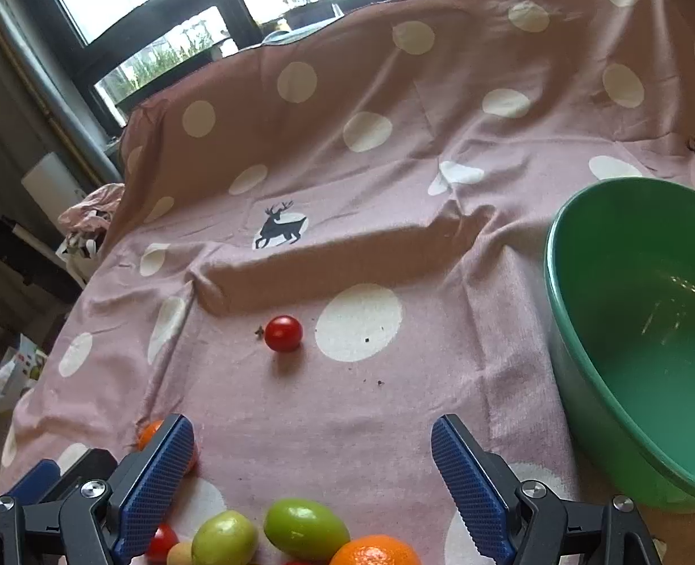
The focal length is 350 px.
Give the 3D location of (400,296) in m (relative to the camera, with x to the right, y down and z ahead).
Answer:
(0.041, 0.011, 0.264)

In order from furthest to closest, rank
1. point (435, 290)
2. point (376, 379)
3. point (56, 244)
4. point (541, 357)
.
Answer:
point (56, 244) > point (435, 290) > point (376, 379) > point (541, 357)

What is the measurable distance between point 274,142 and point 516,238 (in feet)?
1.384

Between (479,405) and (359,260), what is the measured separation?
15.2cm

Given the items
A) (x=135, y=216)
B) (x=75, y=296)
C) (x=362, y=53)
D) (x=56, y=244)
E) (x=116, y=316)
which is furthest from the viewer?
(x=75, y=296)

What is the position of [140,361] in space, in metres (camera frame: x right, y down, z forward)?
(-0.200, 0.073, 0.291)

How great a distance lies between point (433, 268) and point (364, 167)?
202 millimetres

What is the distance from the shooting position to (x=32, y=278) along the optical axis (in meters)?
0.930

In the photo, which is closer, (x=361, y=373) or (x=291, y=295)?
(x=361, y=373)

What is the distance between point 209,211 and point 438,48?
425mm

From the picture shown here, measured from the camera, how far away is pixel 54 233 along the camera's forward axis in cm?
98.0

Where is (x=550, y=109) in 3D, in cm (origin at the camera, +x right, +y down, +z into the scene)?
(27.5, -23.8, 37.3)

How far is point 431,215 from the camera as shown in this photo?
270mm

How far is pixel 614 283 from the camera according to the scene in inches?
7.39

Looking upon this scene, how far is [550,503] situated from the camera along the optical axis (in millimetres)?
62

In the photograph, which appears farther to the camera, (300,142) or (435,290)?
(300,142)

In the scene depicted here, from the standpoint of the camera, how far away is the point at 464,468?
0.086 m

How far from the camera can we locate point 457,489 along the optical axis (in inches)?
3.49

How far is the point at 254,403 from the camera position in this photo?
0.235m

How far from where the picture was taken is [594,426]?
0.360 feet

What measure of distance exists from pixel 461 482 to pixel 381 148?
0.404m

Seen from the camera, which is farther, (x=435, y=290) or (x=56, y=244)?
(x=56, y=244)

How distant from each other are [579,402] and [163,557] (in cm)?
24.6
